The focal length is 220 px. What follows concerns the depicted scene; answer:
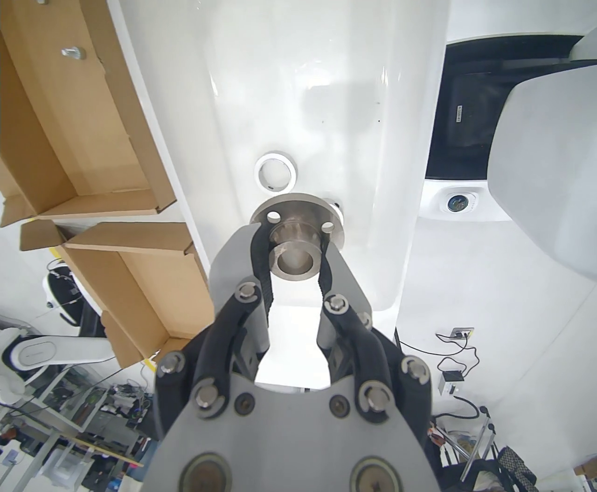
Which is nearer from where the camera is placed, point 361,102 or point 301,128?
point 361,102

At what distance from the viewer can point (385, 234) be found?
11.09 inches

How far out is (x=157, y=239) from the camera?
0.952 ft

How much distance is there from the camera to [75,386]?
293.1cm

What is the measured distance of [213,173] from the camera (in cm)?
27.4

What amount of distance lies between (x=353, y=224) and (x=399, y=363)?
0.225 meters

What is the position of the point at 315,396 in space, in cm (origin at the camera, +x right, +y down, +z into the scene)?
(0.7, 4.1, 6.1)

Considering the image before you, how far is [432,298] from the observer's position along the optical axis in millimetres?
1226

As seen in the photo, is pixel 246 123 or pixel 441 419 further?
pixel 441 419

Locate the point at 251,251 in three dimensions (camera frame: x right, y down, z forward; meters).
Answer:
(-0.018, 0.001, 0.101)

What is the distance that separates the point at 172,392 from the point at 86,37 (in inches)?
14.04

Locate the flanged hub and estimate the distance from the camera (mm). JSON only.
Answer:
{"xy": [294, 262], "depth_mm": 127}

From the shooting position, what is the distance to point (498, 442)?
2.165 meters

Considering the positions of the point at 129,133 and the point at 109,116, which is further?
the point at 109,116

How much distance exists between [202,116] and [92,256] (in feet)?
0.978

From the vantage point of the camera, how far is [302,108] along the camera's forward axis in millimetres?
220

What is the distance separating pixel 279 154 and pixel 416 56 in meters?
0.150

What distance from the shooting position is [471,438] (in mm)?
2065
